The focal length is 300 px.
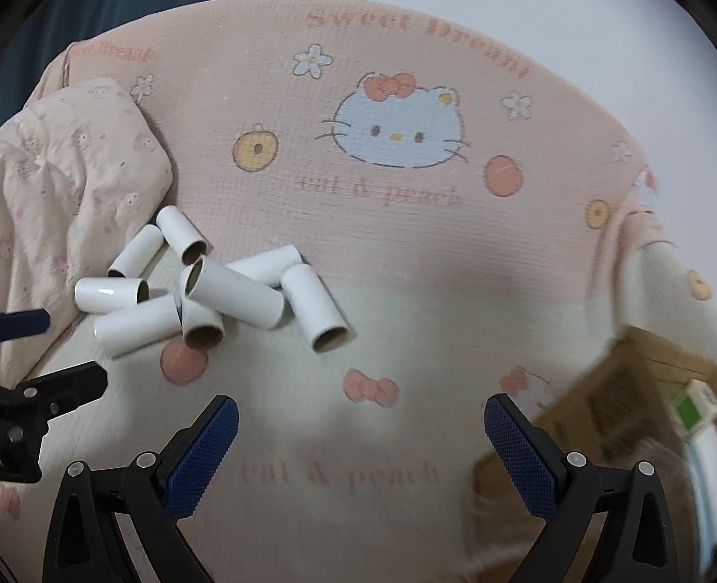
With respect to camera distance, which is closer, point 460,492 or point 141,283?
point 460,492

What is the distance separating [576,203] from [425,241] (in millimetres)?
270

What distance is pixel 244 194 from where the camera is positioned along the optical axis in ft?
1.19

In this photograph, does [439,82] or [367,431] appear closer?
[367,431]

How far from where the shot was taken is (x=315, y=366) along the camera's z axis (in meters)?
0.27

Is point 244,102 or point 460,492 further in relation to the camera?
point 244,102

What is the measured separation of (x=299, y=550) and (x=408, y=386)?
181mm

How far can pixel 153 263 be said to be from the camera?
0.32 metres

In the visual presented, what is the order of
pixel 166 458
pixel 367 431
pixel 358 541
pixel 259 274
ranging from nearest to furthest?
pixel 166 458 → pixel 358 541 → pixel 367 431 → pixel 259 274

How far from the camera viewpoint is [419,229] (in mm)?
369

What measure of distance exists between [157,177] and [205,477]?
0.40 meters

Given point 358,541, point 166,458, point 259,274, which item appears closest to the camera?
point 166,458

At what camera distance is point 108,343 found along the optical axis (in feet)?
0.66

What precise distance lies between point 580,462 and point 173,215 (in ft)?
1.48

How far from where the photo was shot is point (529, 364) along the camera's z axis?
32.1 centimetres

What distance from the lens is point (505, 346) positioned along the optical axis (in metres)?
0.34

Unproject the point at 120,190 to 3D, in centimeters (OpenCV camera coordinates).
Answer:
(-30.5, -13.5, 27.0)

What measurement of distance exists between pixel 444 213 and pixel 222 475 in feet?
1.23

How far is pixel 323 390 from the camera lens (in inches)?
9.95

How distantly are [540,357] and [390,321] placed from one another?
213 millimetres

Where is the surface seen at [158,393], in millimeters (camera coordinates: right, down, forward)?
(-177, 88, 205)

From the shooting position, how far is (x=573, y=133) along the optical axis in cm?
32.3

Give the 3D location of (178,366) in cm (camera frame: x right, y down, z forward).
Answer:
(-16.8, 6.7, 23.1)
